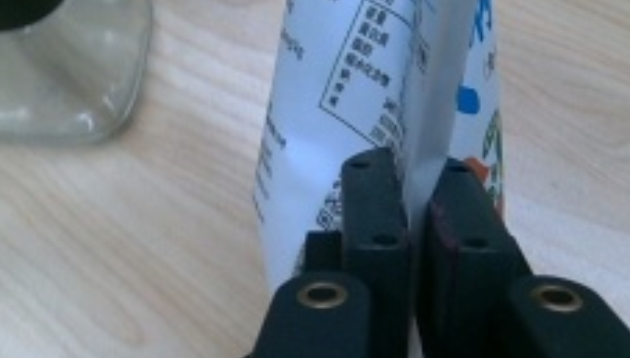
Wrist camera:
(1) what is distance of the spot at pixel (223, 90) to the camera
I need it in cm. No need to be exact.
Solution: 23 cm
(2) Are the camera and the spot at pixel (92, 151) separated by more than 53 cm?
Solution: no
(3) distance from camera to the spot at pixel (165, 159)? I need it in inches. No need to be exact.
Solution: 9 in
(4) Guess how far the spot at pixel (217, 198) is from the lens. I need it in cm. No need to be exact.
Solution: 21 cm
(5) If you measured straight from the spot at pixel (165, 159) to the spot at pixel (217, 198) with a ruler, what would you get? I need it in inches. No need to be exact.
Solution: 1 in
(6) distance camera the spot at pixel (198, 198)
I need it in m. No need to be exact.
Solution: 0.21 m
